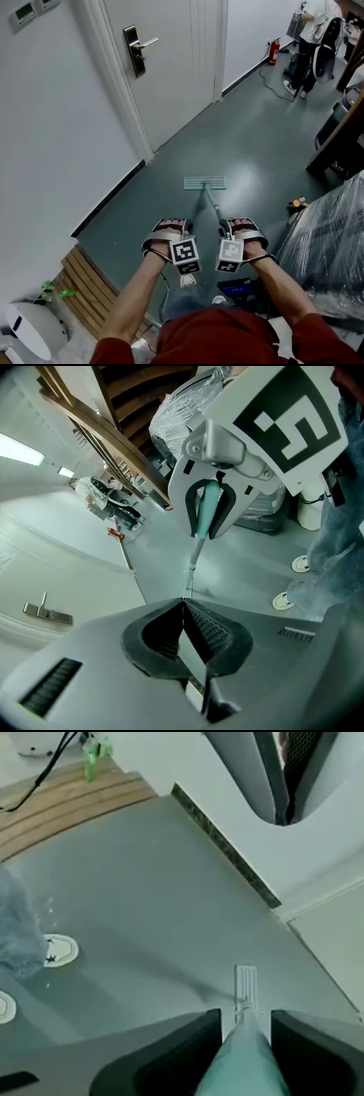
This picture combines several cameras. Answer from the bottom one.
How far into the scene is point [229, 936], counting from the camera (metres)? 1.160 metres.
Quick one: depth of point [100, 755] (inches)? 64.1 inches.
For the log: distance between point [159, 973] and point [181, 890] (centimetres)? 44.1 centimetres.
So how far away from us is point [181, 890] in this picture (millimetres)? 1164 millimetres.
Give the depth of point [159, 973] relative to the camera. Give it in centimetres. 99.2 centimetres.
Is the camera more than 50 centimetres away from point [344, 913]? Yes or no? Yes.
